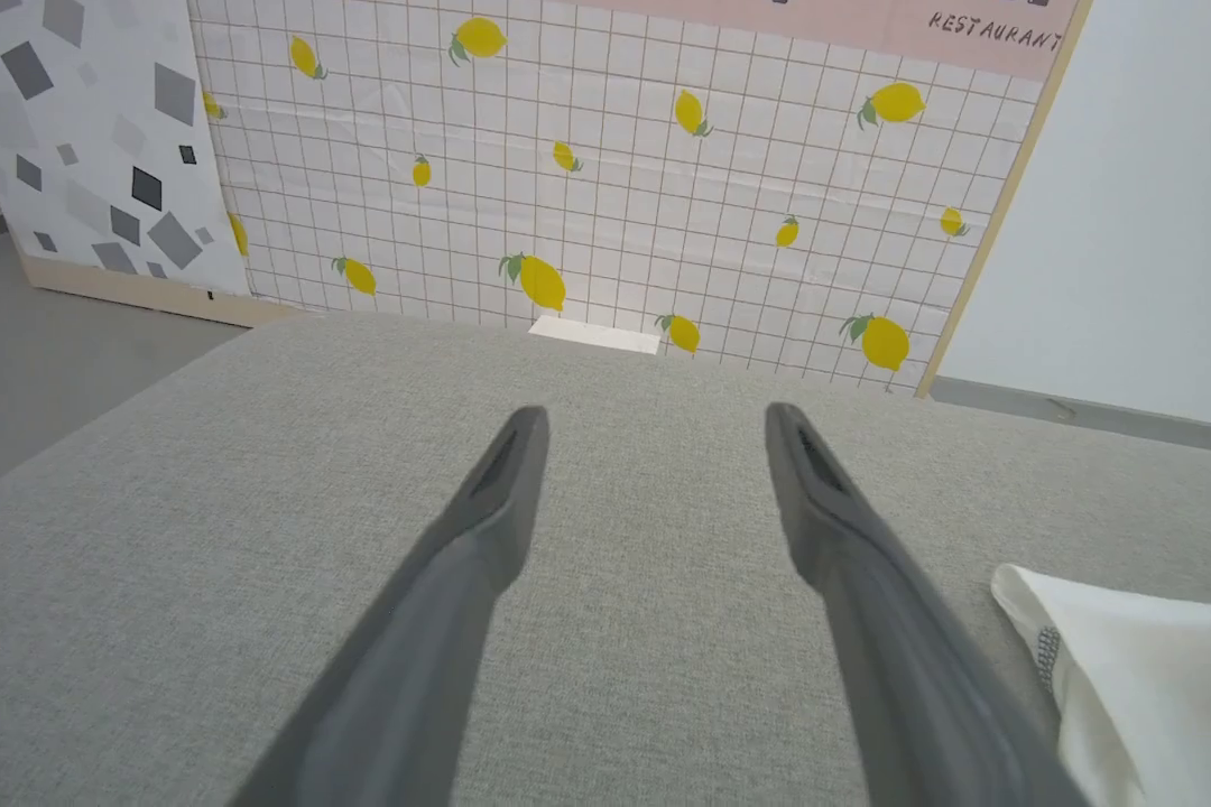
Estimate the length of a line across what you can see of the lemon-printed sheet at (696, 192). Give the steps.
Physical span ≈ 126.6 cm
Opposite edges: (210, 121), (984, 235)
Span in pixels = sqrt((984 - 210)^2 + (235 - 121)^2) = 782 px
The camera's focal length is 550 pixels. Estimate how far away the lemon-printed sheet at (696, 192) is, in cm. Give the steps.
Depth = focal length * physical span / span in pixels = 550 * 126.6 / 782 = 89.0 cm
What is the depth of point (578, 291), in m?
0.974
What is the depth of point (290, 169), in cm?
92.9
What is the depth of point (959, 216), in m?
0.822
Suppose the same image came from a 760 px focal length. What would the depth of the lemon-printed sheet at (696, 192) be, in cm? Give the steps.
Depth = focal length * physical span / span in pixels = 760 * 126.6 / 782 = 123.0 cm
